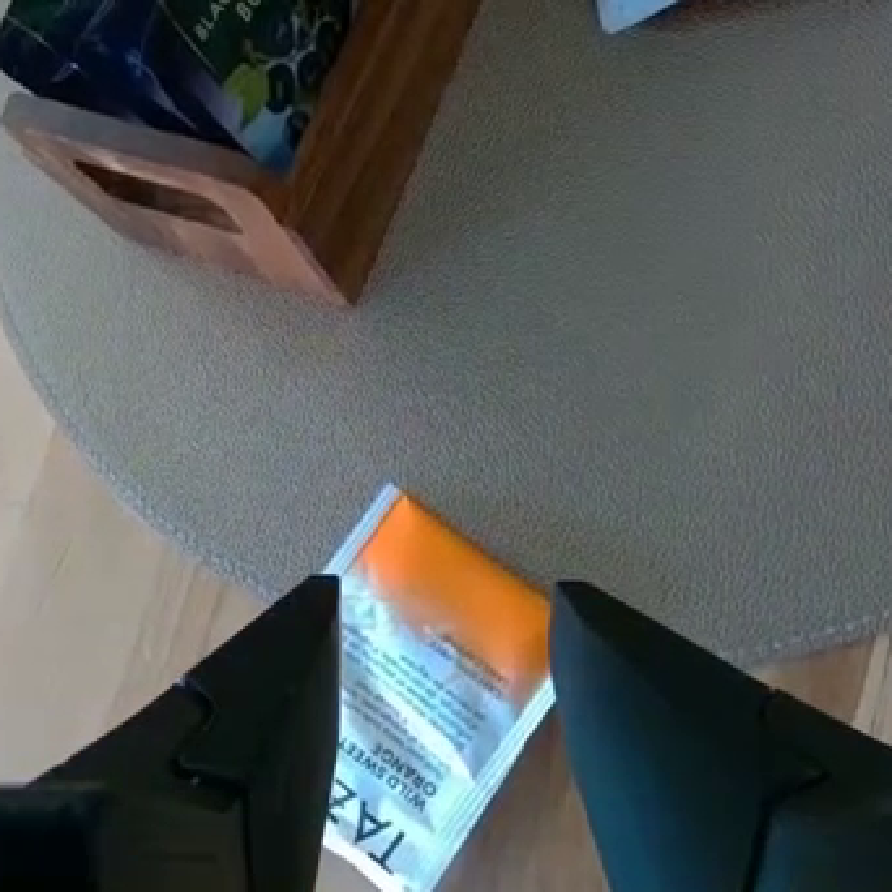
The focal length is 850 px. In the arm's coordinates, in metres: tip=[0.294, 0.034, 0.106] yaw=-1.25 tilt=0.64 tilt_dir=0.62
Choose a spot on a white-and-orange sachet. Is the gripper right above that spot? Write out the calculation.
White-and-orange sachet: pixel (426, 684)
Spot straight below the gripper: (516, 660)
Gap right in the picture ≈ -0.022 m
Gap up in the picture ≈ -0.005 m
Picture right, in the arm's axes = (cos(yaw), sin(yaw)) = (cos(-1.25), sin(-1.25)) = (0.315, -0.949)
Picture up, in the arm's axes = (-sin(yaw), cos(yaw)) = (0.949, 0.315)
Move = gap right * picture right + gap up * picture up = -0.022 * (0.315, -0.949) + (-0.005) * (0.949, 0.315) = (-0.012, 0.019) m
Goal = tip + move = (0.294, 0.034) + (-0.012, 0.019) = (0.282, 0.053) m
Length of the move = sqrt((-0.012)^2 + 0.019^2) = 0.022 m
Lined up (within 0.02 m)? 0.022 >= 0.02, so no
